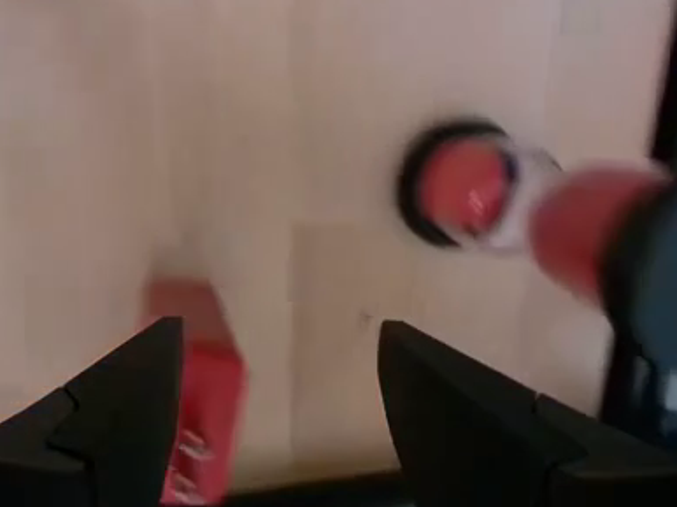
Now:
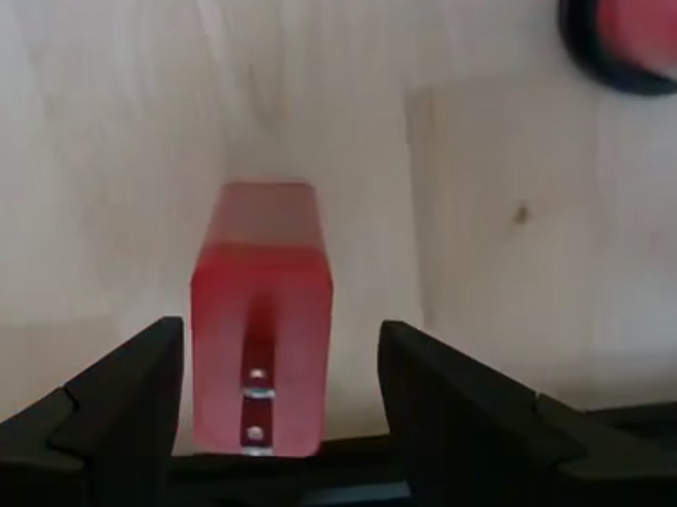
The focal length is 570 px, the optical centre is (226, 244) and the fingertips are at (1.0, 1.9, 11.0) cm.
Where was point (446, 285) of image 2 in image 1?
[310, 372]
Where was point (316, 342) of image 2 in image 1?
[224, 416]
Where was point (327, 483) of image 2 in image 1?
out of view
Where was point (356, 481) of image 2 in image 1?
out of view
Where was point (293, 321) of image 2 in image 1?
[211, 398]
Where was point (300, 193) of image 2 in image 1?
[207, 295]
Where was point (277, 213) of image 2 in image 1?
[194, 310]
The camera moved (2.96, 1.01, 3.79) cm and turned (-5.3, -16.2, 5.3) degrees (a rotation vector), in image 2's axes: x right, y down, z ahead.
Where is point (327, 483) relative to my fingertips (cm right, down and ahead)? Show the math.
In image 1: out of view, so can't triangulate
Depth by eye ≈ 17.5 cm
Right of the camera = (x − centre x) × depth / focal length = (327 − 226) × 17.5 / 570 = 3.1 cm
Down from the camera = (y − centre y) × depth / focal length = (483 − 244) × 17.5 / 570 = 7.3 cm
From the fingertips = (right, down, depth) − fingertips = (3.1, 7.3, 17.5) − (1.0, 1.9, 11.0) = (2.1, 5.4, 6.5) cm
Between the fingers? no
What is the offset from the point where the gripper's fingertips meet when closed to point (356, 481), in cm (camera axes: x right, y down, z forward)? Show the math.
In image 1: out of view, so can't triangulate
Depth by eye ≈ 17.4 cm
Right of the camera = (x − centre x) × depth / focal length = (356 − 226) × 17.4 / 570 = 4.0 cm
Down from the camera = (y − centre y) × depth / focal length = (481 − 244) × 17.4 / 570 = 7.2 cm
From the fingertips = (right, down, depth) − fingertips = (4.0, 7.2, 17.4) − (1.0, 1.9, 11.0) = (3.0, 5.3, 6.4) cm
Between the fingers? no
